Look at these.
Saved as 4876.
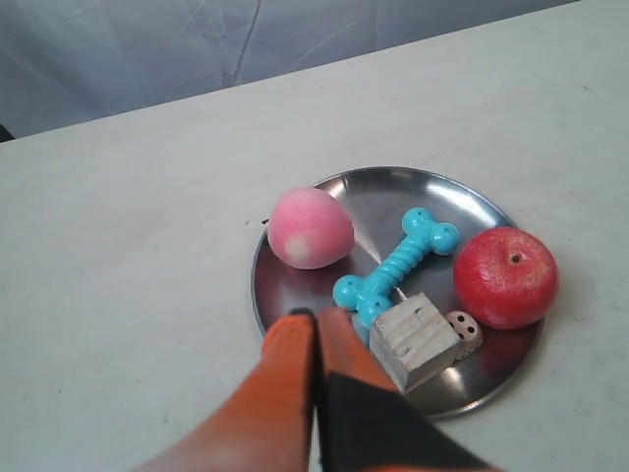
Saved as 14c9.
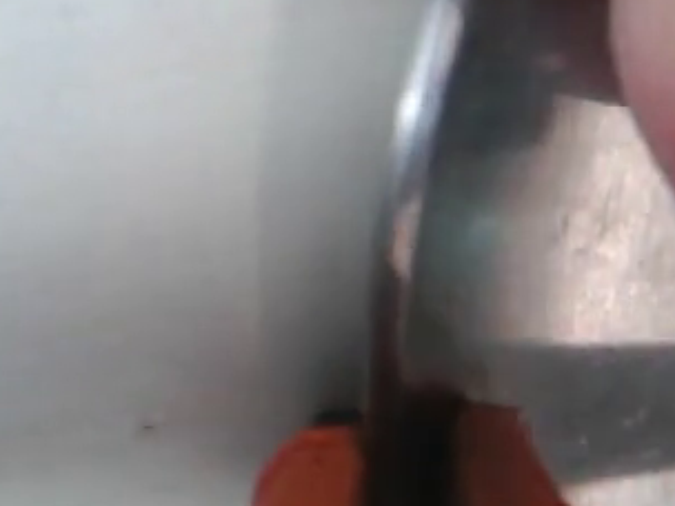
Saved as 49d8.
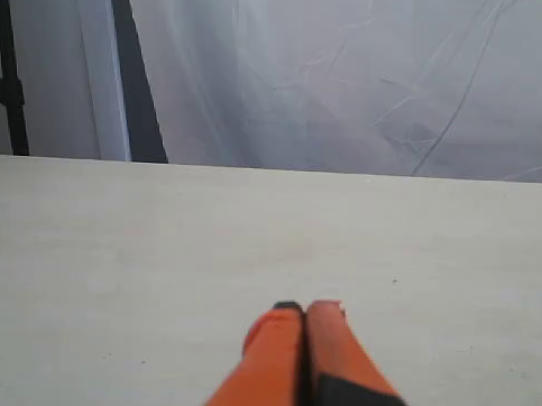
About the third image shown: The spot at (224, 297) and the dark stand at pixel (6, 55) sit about 18.7 inches from each other.
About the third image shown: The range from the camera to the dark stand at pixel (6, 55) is 28.5 inches.
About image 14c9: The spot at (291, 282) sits 4.5 inches from the camera.
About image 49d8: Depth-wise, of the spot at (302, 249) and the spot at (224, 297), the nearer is the spot at (224, 297).
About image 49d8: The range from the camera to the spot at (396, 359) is 15.6 inches.
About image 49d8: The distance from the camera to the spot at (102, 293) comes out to 18.5 inches.
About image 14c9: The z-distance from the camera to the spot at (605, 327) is 4.6 inches.
